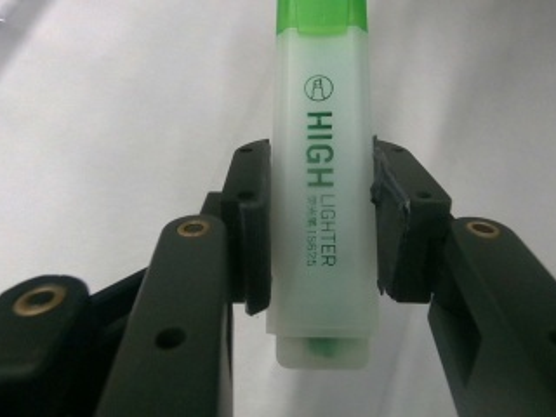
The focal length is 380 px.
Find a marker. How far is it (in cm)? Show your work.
Position in the image: (320, 322)
Edges: (273, 184), (369, 184)
Size in pixels = 369 - 273 = 96 px
True size ~ 2.1 cm
Depth = focal length * true size / size in pixels = 380 * 2.1 / 96 = 8.3 cm
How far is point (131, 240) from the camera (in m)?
0.163
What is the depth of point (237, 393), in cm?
13.8
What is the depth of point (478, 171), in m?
0.155
